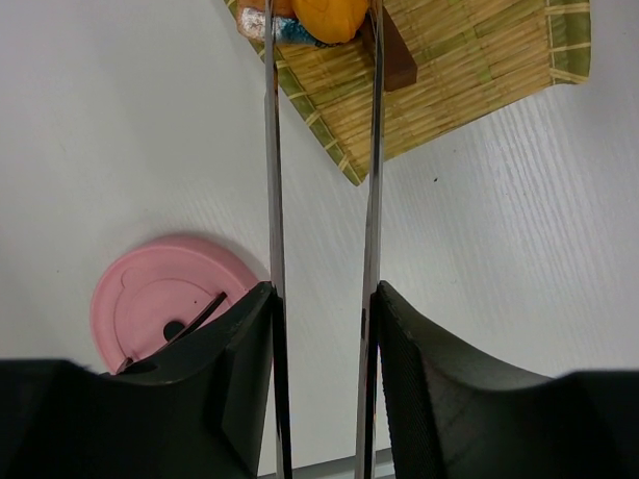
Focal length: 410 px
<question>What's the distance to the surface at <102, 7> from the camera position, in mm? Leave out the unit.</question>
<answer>243</answer>
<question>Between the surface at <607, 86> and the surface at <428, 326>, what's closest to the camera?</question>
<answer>surface at <428, 326></answer>
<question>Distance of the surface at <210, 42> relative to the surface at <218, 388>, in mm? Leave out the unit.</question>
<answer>228</answer>
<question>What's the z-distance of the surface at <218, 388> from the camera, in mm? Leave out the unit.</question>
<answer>67</answer>
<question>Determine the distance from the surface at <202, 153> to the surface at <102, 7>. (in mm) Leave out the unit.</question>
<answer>104</answer>
